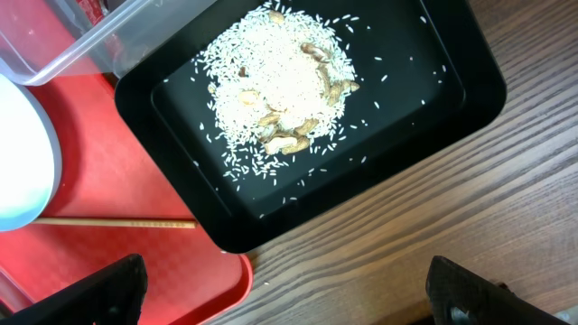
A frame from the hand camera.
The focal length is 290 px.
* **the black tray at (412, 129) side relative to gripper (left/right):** Right
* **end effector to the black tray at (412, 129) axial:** 18 cm
